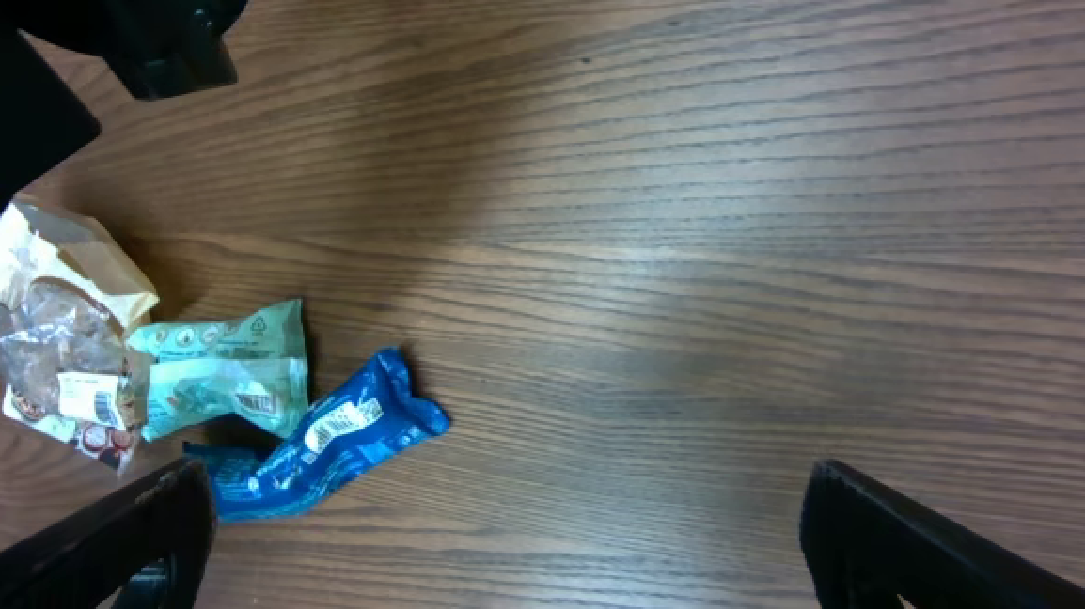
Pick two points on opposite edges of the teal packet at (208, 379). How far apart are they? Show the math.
Real span ≈ 9.9 cm
Edge pixels: (146, 389), (306, 365)
Apparent span = √((306 − 146)² + (389 − 365)²) = 162 px
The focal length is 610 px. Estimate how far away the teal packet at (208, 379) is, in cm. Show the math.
Depth = focal length × real span / apparent span = 610 × 9.9 / 162 = 37.3 cm
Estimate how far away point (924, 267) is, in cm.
27.6
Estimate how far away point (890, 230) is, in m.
0.280
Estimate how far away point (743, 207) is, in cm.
30.0
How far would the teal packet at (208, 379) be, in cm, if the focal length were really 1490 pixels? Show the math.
Depth = focal length × real span / apparent span = 1490 × 9.9 / 162 = 91.1 cm
